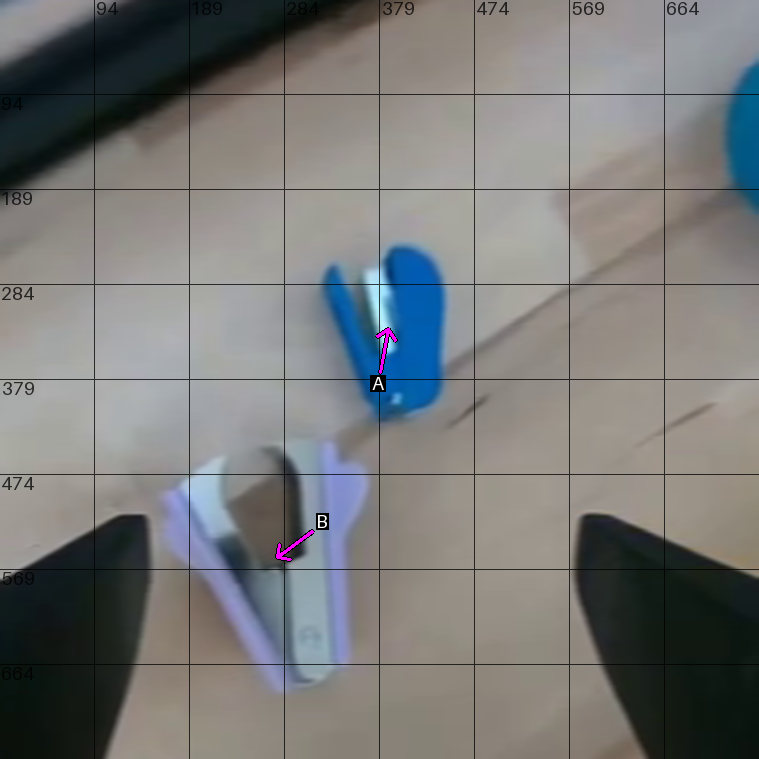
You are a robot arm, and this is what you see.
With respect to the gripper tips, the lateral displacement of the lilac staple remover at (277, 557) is 0.6 inches to the left.
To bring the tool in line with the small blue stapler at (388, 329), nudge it right.
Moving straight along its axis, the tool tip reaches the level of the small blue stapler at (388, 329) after 3.0 inches.
